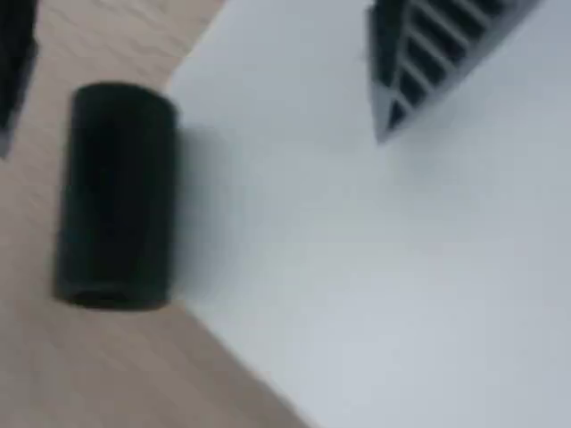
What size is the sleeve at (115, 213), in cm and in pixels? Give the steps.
True size ≈ 6.2 cm
Edges: (109, 310), (125, 83)
Apparent size = √((125 - 109)² + (310 - 83)²) = 228 px
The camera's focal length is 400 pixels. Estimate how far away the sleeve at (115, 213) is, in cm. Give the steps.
Distance = focal length · true size / apparent size = 400 · 6.2 / 228 = 10.9 cm
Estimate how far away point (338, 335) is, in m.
0.111
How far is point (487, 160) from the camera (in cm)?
9.9
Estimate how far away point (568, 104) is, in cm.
9.3
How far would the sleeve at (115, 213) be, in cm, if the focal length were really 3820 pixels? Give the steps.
Distance = focal length · true size / apparent size = 3820 · 6.2 / 228 = 103.9 cm
